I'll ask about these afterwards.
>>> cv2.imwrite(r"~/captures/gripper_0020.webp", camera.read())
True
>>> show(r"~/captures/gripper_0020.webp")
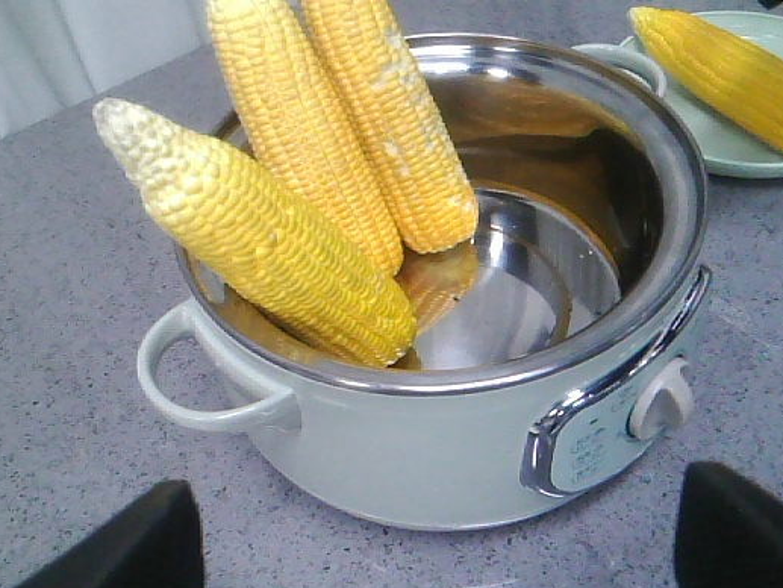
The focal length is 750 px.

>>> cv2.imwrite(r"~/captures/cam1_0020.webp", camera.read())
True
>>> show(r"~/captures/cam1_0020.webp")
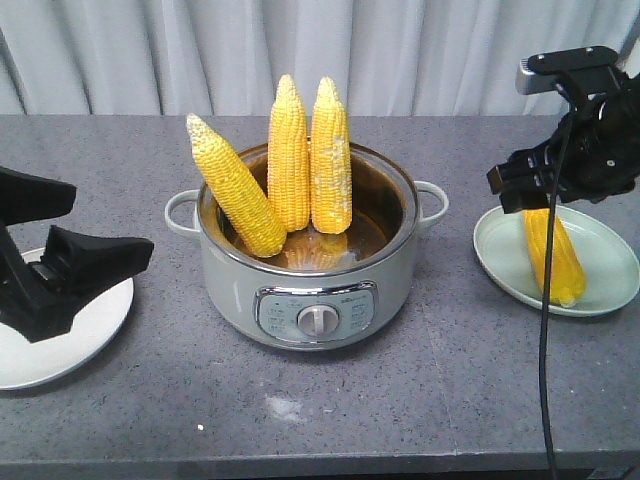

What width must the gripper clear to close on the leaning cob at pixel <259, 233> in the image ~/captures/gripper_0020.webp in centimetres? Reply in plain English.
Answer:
Best guess: 4.2 cm.
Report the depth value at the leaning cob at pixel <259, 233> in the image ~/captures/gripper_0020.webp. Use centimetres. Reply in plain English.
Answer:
It's roughly 27.7 cm from the lens.
